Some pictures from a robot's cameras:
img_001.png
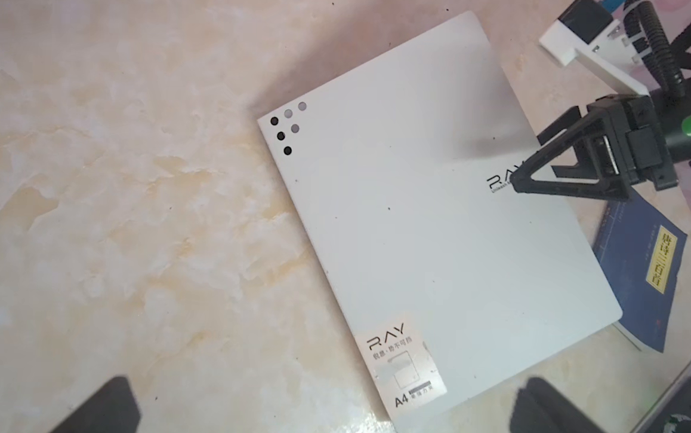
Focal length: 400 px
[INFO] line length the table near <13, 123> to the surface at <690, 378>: 85.1 cm
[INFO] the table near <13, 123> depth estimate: 31.0 cm
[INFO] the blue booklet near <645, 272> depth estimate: 58.8 cm
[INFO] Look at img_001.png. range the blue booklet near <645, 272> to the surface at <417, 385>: 40.3 cm
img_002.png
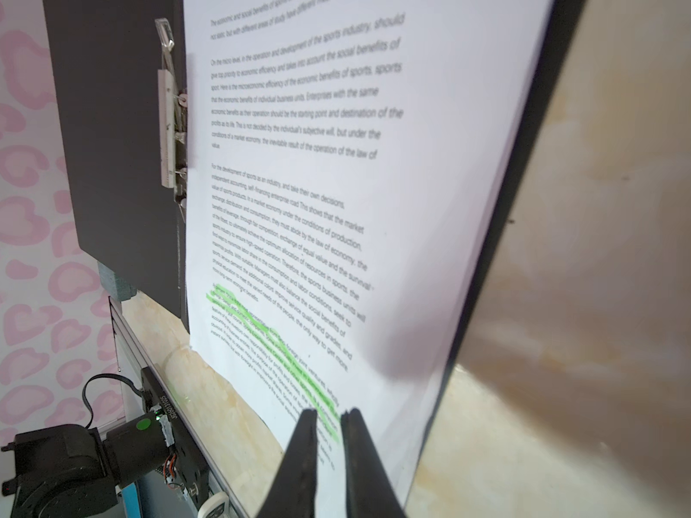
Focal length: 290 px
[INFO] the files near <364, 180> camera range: 11.5 cm
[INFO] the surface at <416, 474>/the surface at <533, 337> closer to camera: the surface at <533, 337>
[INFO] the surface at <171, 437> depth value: 34.0 cm
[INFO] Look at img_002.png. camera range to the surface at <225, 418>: 26.0 cm
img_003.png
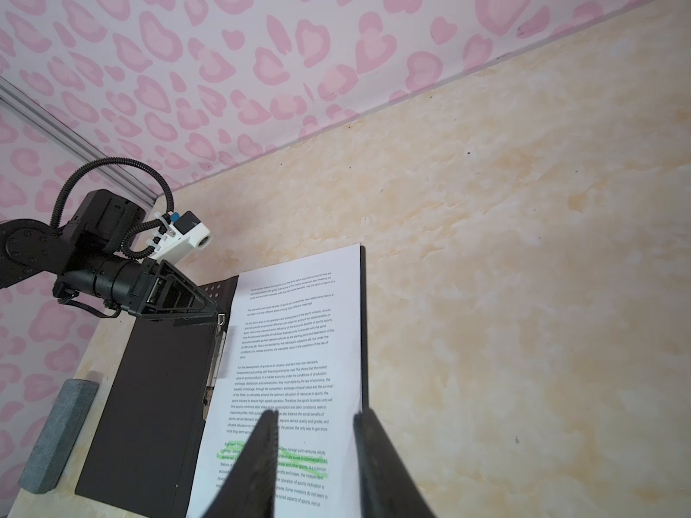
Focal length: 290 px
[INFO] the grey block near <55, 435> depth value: 44.3 cm
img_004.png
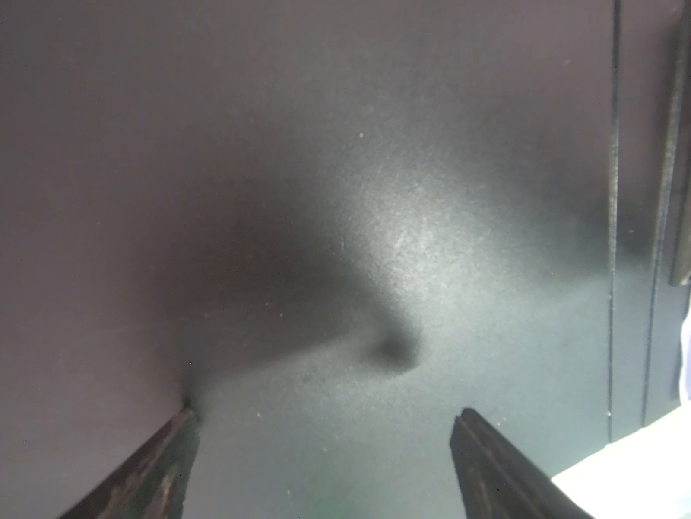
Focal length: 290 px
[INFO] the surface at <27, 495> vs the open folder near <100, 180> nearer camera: the open folder near <100, 180>
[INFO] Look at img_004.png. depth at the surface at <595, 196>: 10.1 cm
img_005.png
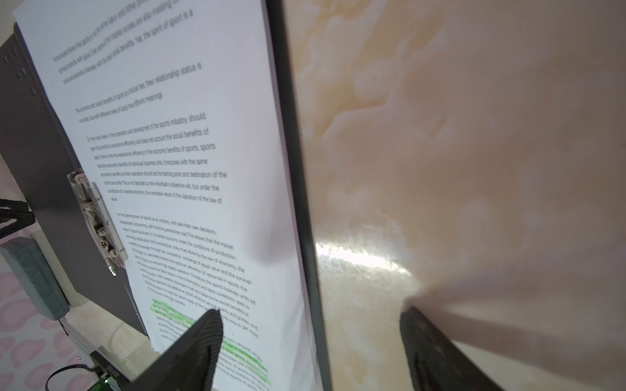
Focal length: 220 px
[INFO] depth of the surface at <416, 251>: 8.5 cm
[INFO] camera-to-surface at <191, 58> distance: 9.9 cm
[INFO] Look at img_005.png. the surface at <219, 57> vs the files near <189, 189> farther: the files near <189, 189>
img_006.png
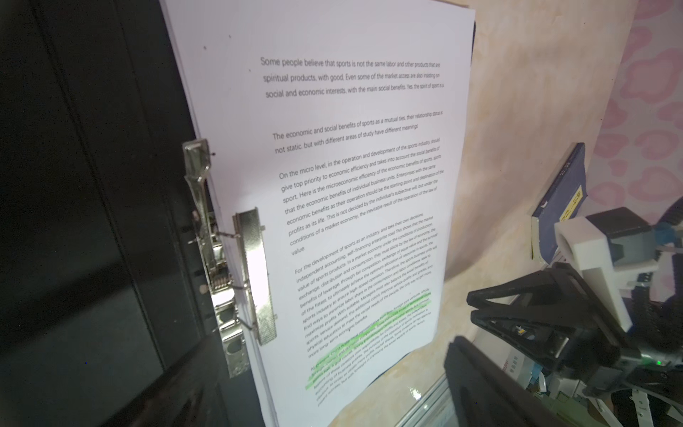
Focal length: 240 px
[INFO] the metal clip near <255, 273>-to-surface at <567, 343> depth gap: 9.1 cm
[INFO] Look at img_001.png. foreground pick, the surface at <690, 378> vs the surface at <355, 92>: the surface at <355, 92>
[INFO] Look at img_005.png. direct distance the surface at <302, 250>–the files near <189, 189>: 7.4 cm
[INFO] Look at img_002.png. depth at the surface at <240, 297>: 19.6 cm
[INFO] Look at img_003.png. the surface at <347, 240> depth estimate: 40.7 cm
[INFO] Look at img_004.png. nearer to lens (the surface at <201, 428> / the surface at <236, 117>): the surface at <236, 117>
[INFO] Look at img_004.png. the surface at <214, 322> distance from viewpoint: 8.1 cm
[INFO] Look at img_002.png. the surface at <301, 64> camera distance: 12.8 cm
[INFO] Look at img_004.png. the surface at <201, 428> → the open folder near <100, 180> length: 7.9 cm
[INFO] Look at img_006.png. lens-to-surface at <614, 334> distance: 19.7 cm
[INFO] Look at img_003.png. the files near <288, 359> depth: 35.9 cm
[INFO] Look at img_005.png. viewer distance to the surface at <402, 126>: 7.3 cm
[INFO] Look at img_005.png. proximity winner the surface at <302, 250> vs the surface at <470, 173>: the surface at <470, 173>
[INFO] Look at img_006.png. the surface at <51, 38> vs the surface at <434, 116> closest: the surface at <51, 38>
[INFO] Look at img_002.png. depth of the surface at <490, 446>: 10.7 cm
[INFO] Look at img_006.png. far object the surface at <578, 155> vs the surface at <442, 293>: the surface at <578, 155>
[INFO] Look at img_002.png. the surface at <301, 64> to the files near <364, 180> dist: 6.0 cm
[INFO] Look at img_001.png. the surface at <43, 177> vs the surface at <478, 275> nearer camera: the surface at <43, 177>
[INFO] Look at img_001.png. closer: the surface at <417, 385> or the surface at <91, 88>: the surface at <91, 88>
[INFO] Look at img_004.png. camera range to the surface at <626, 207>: 10.8 cm
